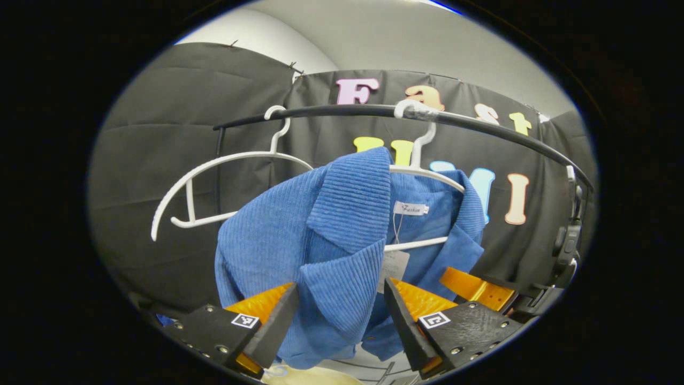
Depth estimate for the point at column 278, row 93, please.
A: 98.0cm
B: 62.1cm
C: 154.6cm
A: 98.0cm

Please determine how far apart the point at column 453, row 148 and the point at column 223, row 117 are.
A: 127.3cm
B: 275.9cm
A: 127.3cm

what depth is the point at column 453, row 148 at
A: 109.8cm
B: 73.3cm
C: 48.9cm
B: 73.3cm

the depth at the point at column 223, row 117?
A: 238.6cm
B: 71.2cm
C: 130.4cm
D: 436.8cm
B: 71.2cm

